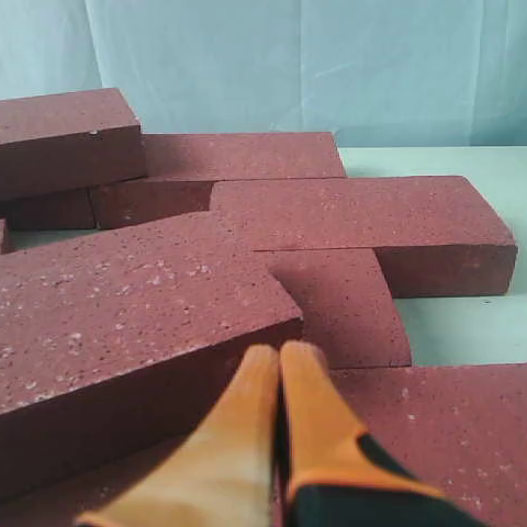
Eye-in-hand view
The brick @ (2, 150) — how far ahead of the fingertips along the approach axis?
About 33.6 centimetres

left/right distance from the fingertips to the brick @ (2, 150)
Left 22.2 centimetres

